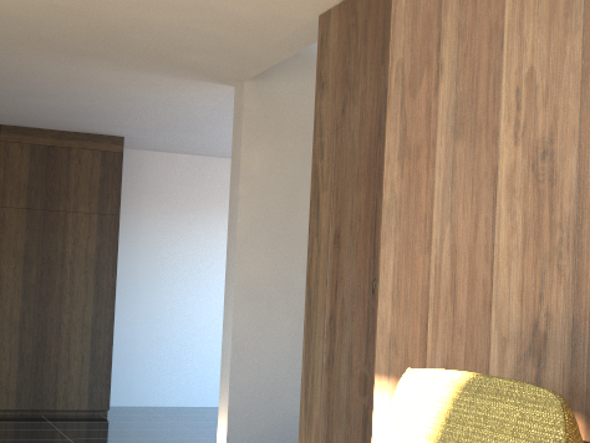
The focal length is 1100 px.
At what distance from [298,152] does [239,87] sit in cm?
61

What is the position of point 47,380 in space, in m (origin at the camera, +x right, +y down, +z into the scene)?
(-2.32, 1.49, 10.45)

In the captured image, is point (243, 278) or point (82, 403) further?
point (82, 403)

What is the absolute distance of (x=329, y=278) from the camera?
5408 mm

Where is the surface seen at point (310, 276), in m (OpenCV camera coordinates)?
(0.08, 0.28, 5.65)

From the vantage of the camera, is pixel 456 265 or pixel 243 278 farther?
pixel 243 278

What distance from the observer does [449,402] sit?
1942 mm

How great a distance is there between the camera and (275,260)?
7685mm

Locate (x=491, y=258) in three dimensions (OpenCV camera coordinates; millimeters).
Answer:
(420, 79, 2344)

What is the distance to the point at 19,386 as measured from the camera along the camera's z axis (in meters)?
10.4

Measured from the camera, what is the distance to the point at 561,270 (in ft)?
6.84

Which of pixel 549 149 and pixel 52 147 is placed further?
pixel 52 147

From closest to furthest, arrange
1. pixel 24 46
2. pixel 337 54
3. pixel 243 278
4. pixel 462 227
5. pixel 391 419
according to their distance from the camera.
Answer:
pixel 391 419, pixel 462 227, pixel 337 54, pixel 24 46, pixel 243 278

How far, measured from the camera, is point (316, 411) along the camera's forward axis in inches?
214

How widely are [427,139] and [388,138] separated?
227 millimetres

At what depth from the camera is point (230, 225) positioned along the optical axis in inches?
307

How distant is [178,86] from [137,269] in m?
4.02

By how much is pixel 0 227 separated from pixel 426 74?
8261 mm

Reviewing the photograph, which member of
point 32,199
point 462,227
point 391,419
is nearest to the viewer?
point 391,419

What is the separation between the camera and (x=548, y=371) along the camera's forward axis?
210 cm

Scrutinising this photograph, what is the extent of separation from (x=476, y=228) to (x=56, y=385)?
340 inches

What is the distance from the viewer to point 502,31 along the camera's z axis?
7.78 feet

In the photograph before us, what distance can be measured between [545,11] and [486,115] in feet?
0.94
